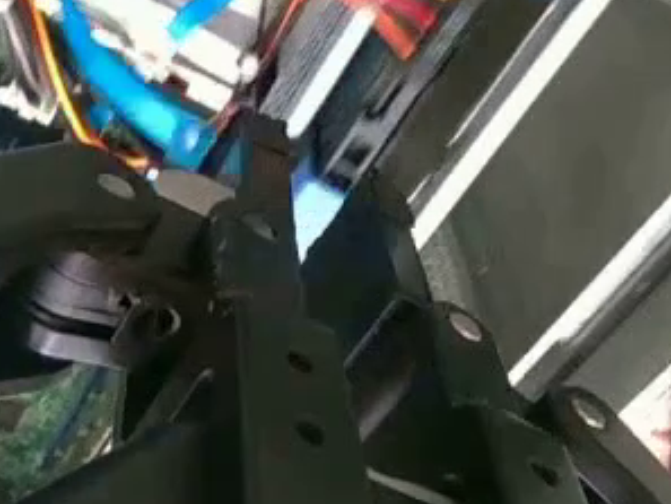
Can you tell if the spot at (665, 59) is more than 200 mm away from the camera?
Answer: yep
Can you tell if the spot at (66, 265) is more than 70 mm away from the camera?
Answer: yep
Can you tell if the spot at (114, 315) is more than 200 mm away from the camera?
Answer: nope
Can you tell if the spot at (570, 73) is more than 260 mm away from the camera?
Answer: yep
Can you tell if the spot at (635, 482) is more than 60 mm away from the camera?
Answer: yep
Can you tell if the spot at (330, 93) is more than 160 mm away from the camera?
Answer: yep
